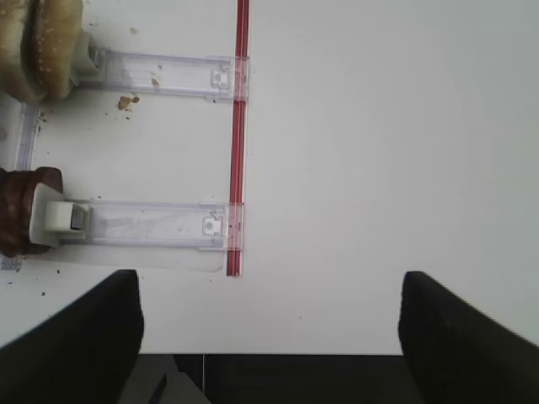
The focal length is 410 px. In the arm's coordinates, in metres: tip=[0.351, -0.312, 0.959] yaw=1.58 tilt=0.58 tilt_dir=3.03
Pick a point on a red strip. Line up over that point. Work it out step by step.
Red strip: pixel (242, 31)
Where the gripper would land: (248, 283)
Gap right in the image ~ -0.009 m
Gap up in the image ~ 0.217 m
Image right, in the arm's axes = (cos(yaw), sin(yaw)) = (cos(1.58), sin(1.58)) = (-0.009, 1.000)
Image up, in the arm's axes = (-sin(yaw), cos(yaw)) = (-1.000, -0.009)
Move = gap right * image right + gap up * image up = -0.009 * (-0.009, 1.000) + 0.217 * (-1.000, -0.009) = (-0.217, -0.011) m
Target = tip + move = (0.351, -0.312) + (-0.217, -0.011) = (0.134, -0.323) m
Distance to move = sqrt((-0.217)**2 + (-0.011)**2) = 0.217 m
Lined up already (within 0.02 m)? 0.217 >= 0.02, so no
